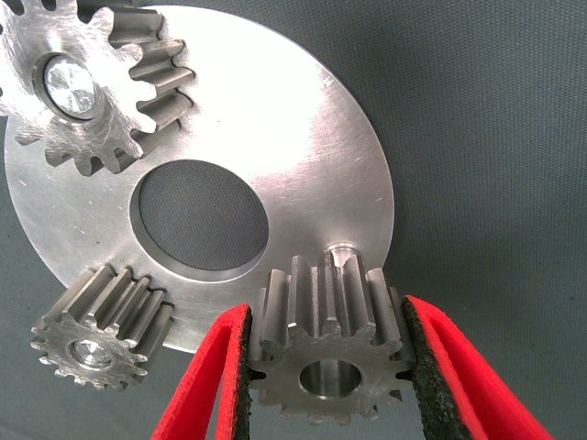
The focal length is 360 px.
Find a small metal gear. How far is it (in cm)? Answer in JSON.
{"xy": [103, 332], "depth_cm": 11.6}
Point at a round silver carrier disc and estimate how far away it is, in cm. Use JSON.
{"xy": [271, 118], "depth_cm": 10.5}
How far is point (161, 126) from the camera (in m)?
0.084
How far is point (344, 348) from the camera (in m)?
0.079
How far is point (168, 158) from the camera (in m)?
0.114
